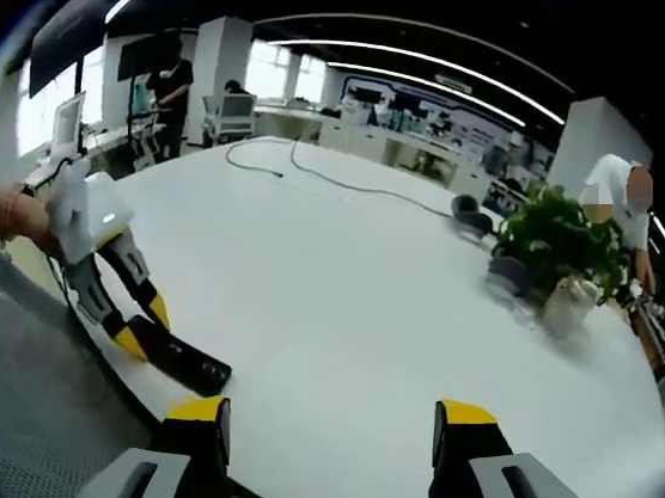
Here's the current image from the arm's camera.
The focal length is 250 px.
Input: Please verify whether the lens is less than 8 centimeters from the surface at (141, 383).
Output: no
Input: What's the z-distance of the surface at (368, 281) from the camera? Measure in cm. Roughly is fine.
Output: around 39 centimeters
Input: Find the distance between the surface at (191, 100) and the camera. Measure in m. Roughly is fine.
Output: around 2.96 meters
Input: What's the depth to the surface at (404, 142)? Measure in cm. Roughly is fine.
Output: around 252 centimeters
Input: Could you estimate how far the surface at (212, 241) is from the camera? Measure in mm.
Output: around 402 millimeters
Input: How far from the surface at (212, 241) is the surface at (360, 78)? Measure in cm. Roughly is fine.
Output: around 551 centimeters
